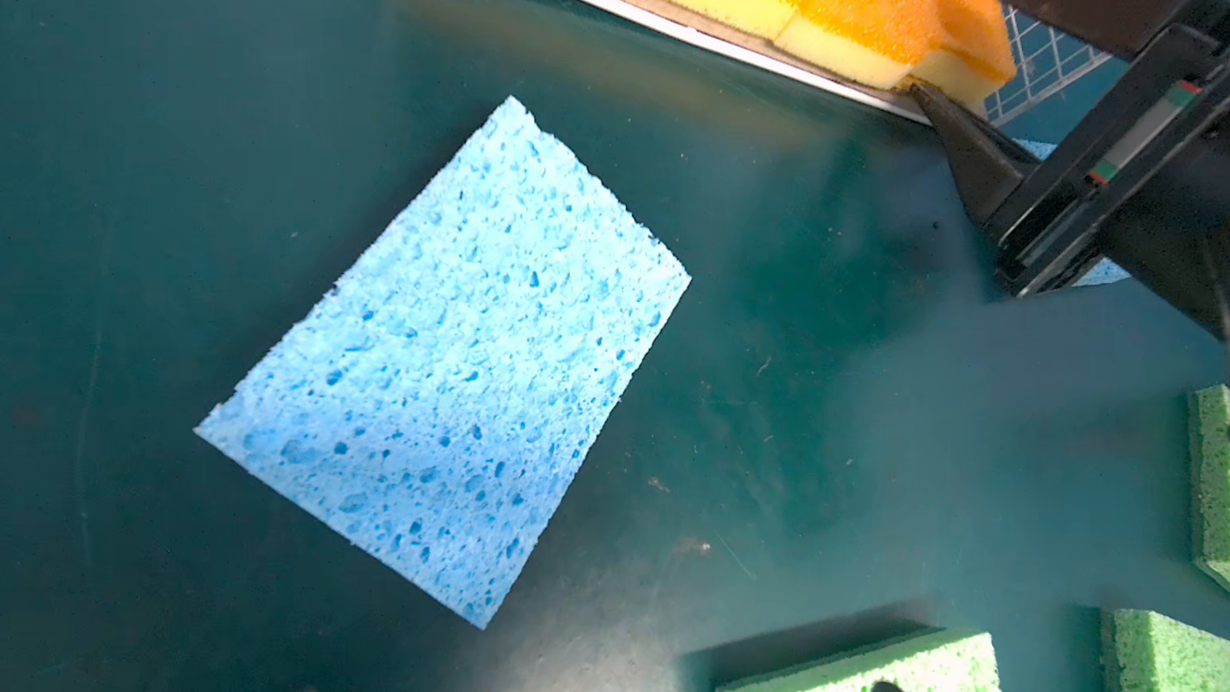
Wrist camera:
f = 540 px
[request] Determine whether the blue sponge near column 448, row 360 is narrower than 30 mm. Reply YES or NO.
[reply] NO
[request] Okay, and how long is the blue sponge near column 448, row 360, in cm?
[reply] 11.7 cm
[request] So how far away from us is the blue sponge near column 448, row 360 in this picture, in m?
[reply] 0.137 m
